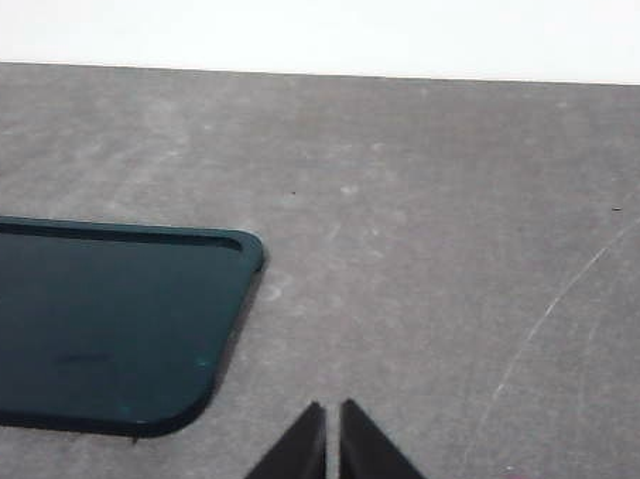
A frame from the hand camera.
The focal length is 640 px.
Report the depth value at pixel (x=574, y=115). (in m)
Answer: 0.597 m
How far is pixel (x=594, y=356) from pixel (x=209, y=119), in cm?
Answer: 40.4 cm
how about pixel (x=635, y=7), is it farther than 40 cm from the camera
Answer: yes
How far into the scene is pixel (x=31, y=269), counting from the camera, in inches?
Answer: 14.6 in
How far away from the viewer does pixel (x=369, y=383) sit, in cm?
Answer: 29.3 cm
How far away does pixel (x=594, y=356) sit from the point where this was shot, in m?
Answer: 0.309 m
